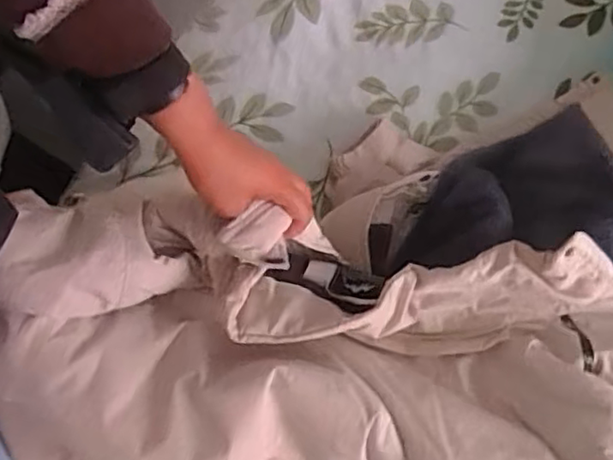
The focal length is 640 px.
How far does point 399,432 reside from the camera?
1.667 feet

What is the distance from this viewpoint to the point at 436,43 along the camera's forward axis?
0.767 m

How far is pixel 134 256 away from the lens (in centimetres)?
49.0

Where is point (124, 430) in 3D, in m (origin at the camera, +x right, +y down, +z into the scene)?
(-0.123, 0.136, 0.475)

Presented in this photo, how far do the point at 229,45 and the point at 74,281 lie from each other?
16.42 inches

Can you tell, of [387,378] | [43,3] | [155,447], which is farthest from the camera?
[387,378]

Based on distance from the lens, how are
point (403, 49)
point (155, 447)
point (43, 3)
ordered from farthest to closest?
point (403, 49) > point (155, 447) > point (43, 3)

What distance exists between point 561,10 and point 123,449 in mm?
695

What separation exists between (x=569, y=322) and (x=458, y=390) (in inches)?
4.59

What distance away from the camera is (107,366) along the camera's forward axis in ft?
1.605

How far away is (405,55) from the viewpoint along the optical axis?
765mm

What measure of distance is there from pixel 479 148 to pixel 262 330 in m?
0.361

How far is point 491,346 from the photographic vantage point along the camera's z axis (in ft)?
1.822

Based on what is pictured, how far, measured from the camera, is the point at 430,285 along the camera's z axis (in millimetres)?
557

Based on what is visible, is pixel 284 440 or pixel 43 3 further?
pixel 284 440

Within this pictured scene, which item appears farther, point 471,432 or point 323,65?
point 323,65

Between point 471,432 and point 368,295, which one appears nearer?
point 471,432

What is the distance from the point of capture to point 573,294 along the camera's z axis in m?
0.557

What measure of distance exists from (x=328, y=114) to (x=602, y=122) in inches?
12.57

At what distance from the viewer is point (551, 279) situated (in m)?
0.545

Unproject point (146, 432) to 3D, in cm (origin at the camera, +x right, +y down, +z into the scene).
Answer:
(-10.8, 13.8, 47.5)

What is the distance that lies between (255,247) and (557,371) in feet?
0.899

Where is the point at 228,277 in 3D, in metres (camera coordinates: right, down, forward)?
(-0.058, 0.035, 0.503)
